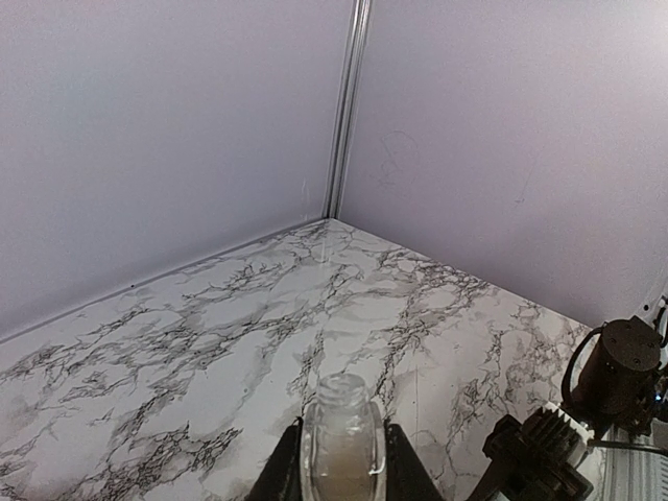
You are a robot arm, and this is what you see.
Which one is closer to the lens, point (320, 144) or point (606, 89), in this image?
point (606, 89)
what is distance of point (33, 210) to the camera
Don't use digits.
thirty-five centimetres
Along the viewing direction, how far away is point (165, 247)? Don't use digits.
fifty-seven centimetres
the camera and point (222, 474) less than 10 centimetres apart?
no
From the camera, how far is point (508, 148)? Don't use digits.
sixty-four centimetres
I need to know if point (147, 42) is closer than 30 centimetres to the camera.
no
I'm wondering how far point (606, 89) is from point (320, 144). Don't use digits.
sixty-five centimetres
